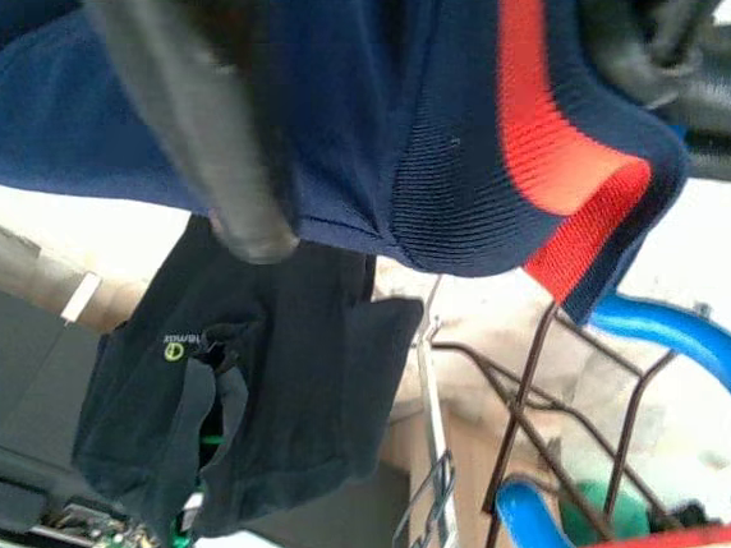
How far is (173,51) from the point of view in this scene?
83mm

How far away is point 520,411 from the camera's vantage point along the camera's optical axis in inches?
40.99

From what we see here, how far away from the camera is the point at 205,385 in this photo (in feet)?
1.953

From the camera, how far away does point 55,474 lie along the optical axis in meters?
1.010

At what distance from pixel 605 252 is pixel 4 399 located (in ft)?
4.003

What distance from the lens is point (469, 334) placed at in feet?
4.376

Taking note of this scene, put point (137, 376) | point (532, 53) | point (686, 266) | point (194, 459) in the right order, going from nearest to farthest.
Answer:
1. point (532, 53)
2. point (194, 459)
3. point (137, 376)
4. point (686, 266)

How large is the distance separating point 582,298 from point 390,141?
0.185 ft

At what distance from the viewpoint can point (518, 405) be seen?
1.060 metres

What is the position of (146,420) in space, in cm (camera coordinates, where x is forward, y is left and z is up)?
(60.3, 26.3, -17.6)

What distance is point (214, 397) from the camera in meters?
0.577

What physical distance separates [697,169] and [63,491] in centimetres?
127.0

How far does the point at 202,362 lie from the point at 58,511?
31.97 inches

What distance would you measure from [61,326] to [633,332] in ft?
4.222

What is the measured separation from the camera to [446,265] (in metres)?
0.107

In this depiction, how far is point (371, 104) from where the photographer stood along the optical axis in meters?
0.108

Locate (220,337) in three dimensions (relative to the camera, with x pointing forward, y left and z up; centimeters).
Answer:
(65.5, 18.8, -8.2)

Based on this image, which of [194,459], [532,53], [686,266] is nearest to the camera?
[532,53]

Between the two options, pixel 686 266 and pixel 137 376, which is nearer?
pixel 137 376

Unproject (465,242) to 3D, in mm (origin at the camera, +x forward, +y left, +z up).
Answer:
(102, -20, 6)

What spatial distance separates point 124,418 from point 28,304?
695 mm

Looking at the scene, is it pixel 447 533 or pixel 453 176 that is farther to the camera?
pixel 447 533
